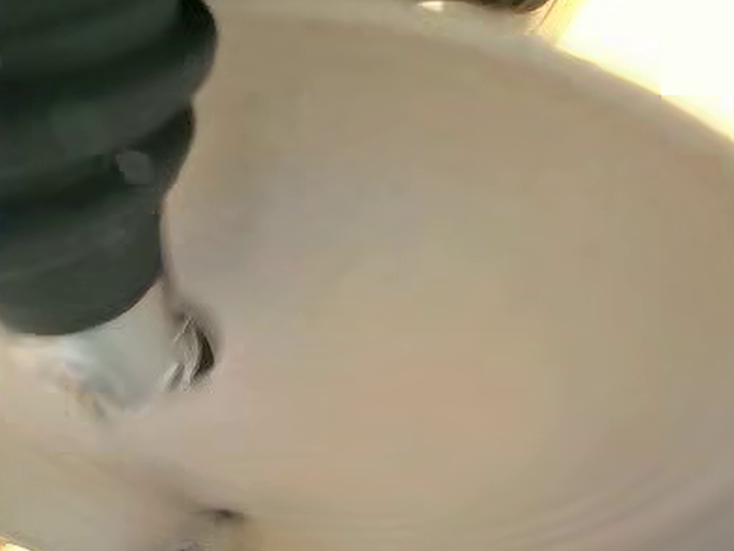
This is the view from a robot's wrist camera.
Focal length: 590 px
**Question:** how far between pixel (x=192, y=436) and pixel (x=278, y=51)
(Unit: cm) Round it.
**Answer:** 13 centimetres

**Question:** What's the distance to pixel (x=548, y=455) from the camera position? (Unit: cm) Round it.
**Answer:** 16 centimetres

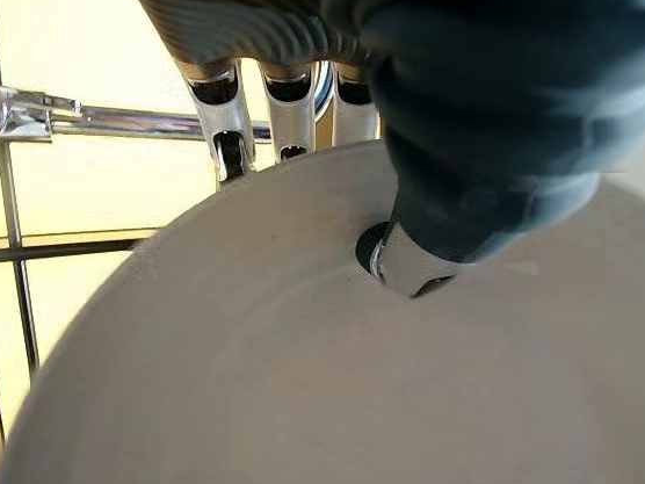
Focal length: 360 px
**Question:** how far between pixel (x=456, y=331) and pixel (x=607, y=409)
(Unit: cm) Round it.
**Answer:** 6 centimetres

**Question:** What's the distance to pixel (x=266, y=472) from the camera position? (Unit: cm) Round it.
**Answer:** 11 centimetres

